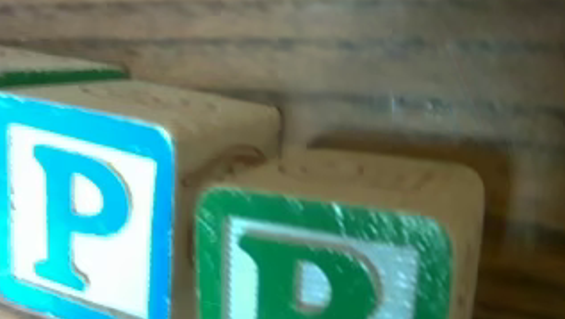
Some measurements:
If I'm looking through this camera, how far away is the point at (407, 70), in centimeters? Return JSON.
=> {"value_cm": 8.5}
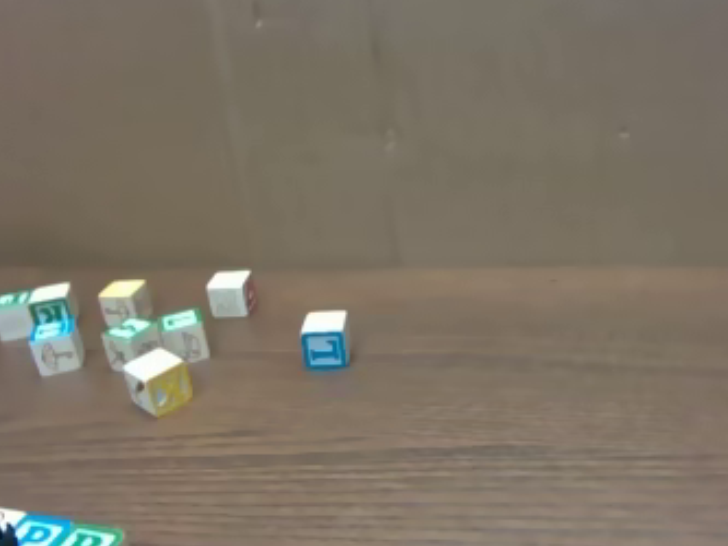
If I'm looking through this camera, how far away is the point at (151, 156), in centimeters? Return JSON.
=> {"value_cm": 68.8}
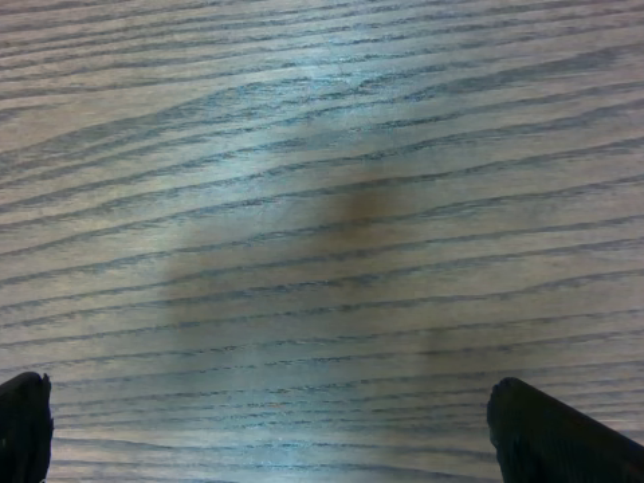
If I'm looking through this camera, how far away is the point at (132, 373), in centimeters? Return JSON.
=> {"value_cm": 15.2}
